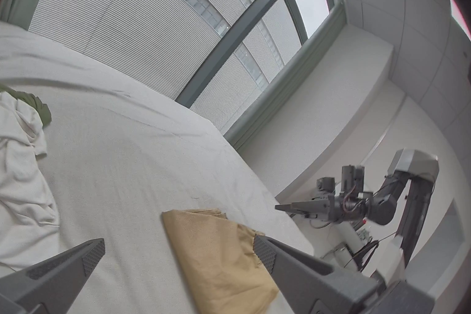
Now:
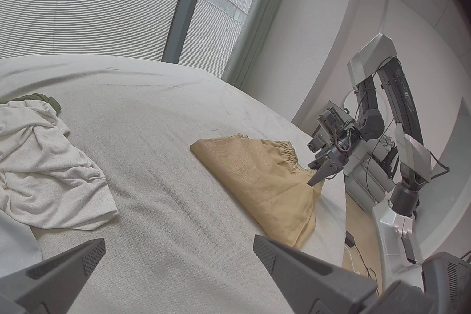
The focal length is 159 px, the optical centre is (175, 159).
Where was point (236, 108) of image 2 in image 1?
[227, 174]
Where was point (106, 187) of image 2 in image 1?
[55, 236]
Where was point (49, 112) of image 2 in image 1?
[33, 125]
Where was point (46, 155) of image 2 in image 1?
[7, 179]
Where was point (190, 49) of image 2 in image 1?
[206, 98]
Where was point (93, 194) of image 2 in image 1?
[40, 240]
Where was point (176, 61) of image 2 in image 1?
[189, 105]
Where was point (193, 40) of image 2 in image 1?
[211, 91]
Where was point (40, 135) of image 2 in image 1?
[10, 153]
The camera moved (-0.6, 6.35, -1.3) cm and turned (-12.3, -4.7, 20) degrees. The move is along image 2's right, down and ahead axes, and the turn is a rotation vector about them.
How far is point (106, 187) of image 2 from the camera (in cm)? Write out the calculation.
Same point in image 1: (55, 236)
Lens distortion: too large to triangulate
Depth by eye ≈ 20.2 cm
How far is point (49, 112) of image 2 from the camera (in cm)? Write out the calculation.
Same point in image 1: (33, 125)
Lens distortion: too large to triangulate
Depth by eye ≈ 22.6 cm
